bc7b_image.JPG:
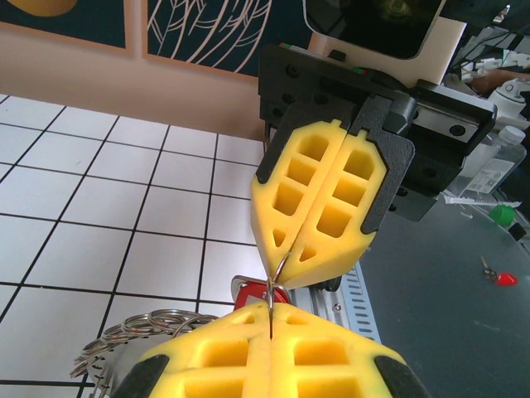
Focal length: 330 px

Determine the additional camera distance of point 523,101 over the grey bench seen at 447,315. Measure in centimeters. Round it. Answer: 66 centimetres
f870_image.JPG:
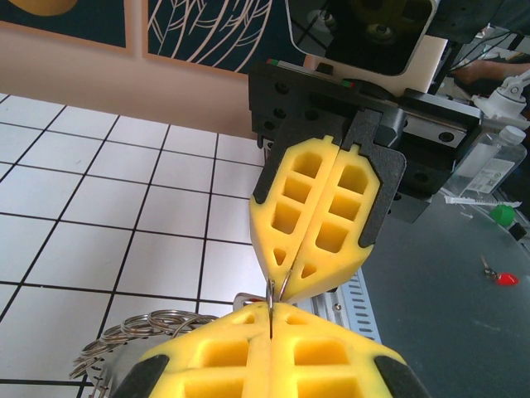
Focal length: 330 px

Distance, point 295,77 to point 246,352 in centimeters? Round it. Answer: 12 centimetres
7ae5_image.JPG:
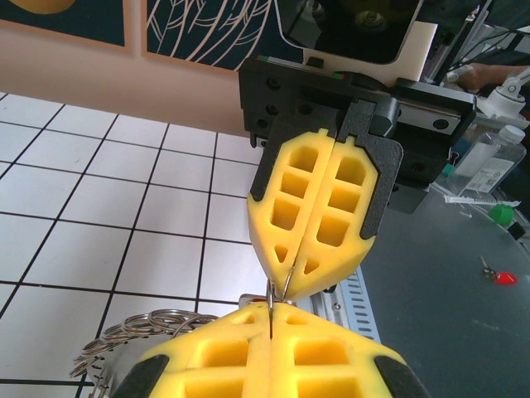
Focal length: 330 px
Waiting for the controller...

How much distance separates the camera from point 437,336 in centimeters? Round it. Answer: 45 centimetres
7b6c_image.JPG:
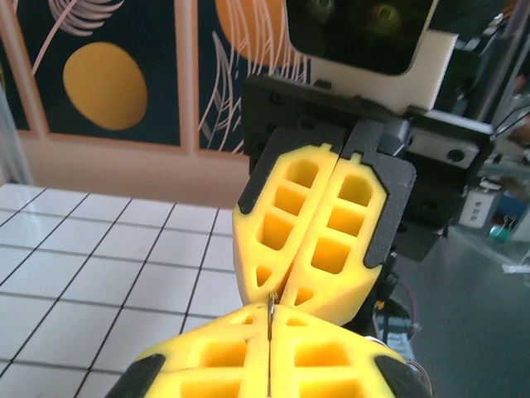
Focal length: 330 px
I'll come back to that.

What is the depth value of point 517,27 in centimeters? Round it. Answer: 56 centimetres
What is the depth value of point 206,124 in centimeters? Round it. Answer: 72 centimetres
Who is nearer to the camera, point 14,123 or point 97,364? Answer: point 97,364
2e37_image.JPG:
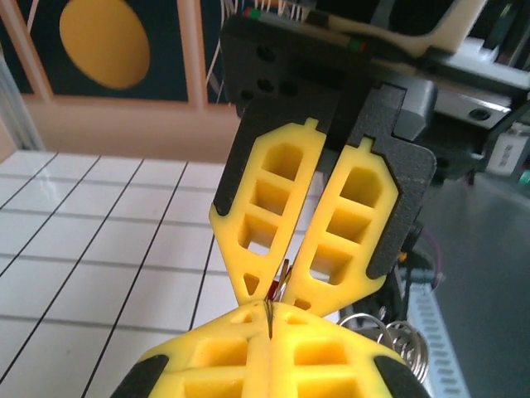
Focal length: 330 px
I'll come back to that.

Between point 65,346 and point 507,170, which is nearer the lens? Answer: point 65,346
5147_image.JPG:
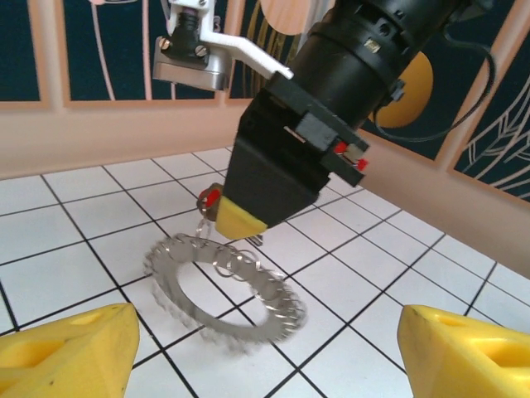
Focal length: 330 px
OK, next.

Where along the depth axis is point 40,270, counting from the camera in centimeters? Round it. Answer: 38 centimetres
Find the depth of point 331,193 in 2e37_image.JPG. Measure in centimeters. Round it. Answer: 10 centimetres
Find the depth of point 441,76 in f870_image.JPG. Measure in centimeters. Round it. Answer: 63 centimetres
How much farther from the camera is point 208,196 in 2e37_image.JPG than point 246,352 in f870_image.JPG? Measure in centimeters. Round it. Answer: 57 centimetres
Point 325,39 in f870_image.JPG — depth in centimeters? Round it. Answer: 12 centimetres
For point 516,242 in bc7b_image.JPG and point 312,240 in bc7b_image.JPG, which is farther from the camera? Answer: point 516,242 in bc7b_image.JPG
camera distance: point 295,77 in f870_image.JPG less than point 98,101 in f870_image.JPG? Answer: yes
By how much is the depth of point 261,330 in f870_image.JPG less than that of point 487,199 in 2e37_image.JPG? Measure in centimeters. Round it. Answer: 58 centimetres
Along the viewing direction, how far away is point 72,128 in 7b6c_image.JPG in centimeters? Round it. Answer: 74 centimetres
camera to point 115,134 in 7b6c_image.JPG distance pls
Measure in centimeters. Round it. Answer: 74 centimetres
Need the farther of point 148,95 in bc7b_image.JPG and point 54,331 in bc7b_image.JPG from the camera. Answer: point 148,95 in bc7b_image.JPG
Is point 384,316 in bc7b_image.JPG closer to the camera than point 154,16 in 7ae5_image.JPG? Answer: yes
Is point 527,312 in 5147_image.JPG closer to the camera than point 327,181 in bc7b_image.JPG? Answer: no
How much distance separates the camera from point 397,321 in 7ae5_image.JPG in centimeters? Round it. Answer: 45 centimetres
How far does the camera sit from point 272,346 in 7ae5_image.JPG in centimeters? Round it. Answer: 7 centimetres
